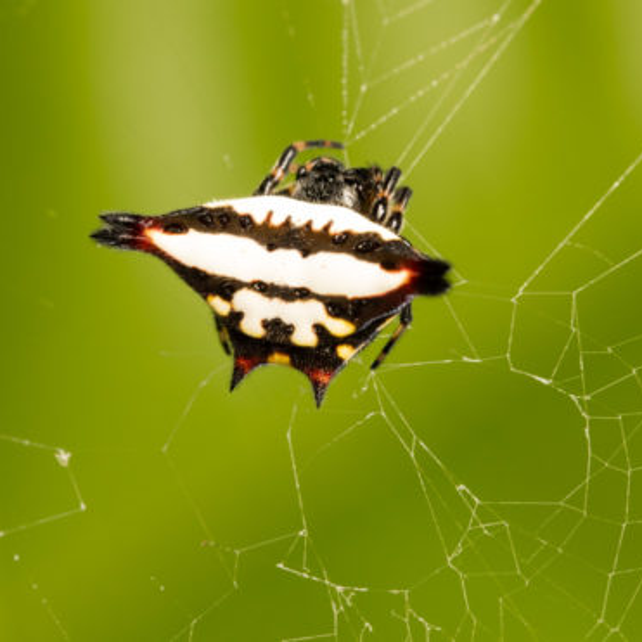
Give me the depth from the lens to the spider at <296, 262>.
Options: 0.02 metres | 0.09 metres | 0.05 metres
0.05 metres

